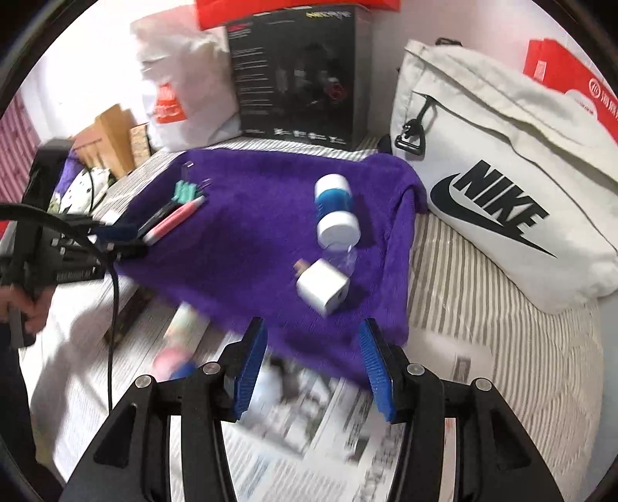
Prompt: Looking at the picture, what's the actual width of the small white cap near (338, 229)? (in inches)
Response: 1.4in

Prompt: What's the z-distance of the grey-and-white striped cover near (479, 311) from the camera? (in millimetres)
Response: 178mm

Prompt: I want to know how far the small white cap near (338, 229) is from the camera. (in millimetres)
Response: 194mm

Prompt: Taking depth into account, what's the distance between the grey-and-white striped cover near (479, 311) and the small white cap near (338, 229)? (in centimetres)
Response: 15.2cm

